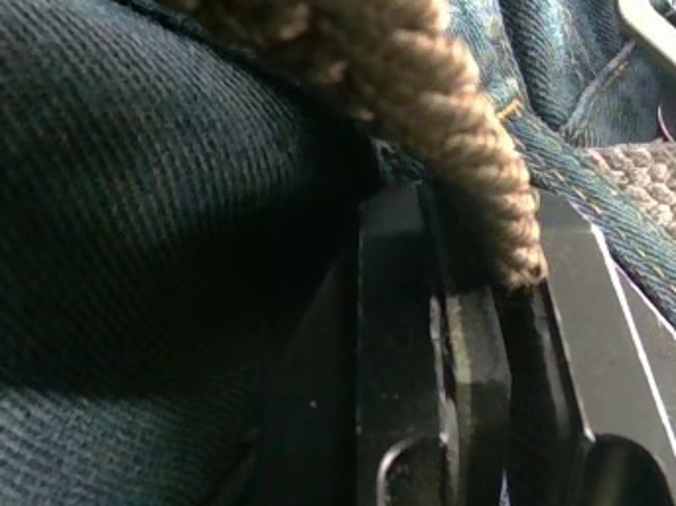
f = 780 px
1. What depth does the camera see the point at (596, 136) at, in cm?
15.8 cm
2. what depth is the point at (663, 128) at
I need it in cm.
18.4 cm
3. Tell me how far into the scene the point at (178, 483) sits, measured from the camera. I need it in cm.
7.7 cm
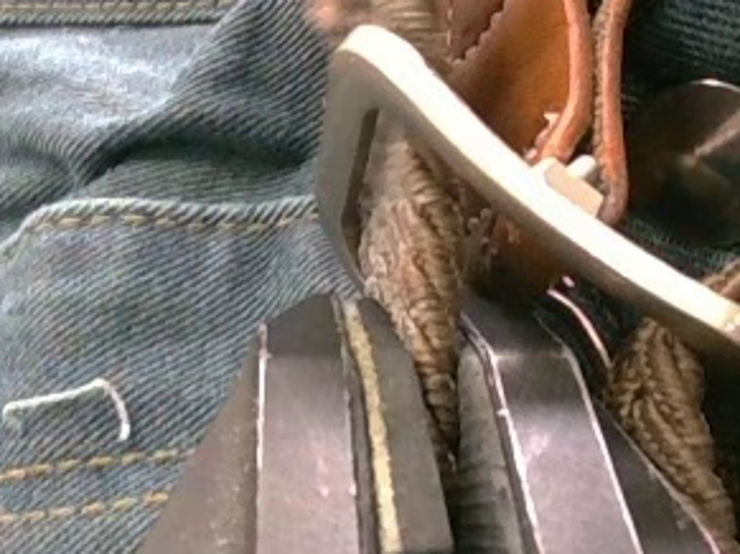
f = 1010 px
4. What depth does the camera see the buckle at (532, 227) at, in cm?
7.6 cm
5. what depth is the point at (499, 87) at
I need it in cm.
8.9 cm
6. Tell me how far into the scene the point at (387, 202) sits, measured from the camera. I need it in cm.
8.7 cm
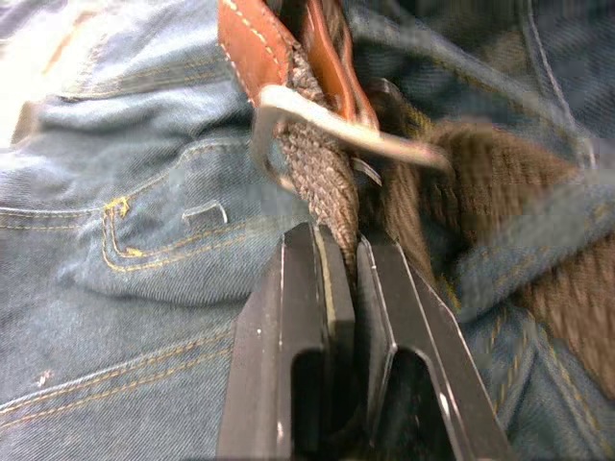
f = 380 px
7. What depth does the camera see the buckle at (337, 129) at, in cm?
7.8 cm
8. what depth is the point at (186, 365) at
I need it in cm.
13.3 cm
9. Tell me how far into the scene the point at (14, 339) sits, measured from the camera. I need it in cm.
17.0 cm
